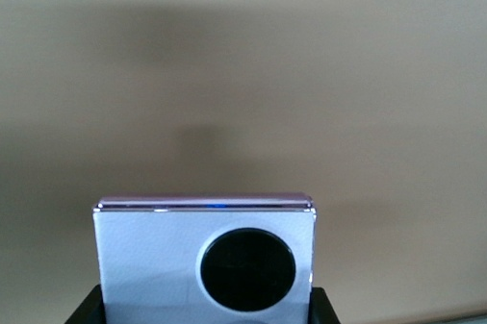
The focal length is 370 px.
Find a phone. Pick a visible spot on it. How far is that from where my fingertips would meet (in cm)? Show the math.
Where the fingertips would meet: pixel (209, 298), depth ≈ 16.4 cm
Phone: pixel (205, 276), depth ≈ 12.8 cm
Forward = object depth − fingertip depth = 12.8 − 16.4 = -3.6 cm
Right of the fingertips ≈ 0.1 cm
Down from the fingertips ≈ -2.2 cm
Total distance = √(forward² + right² + down²) = √((-3.6)² + 0.1² + (-2.2)²) = 4.2 cm
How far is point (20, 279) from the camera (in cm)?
27.4
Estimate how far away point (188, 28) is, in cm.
22.0
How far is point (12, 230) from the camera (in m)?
0.26
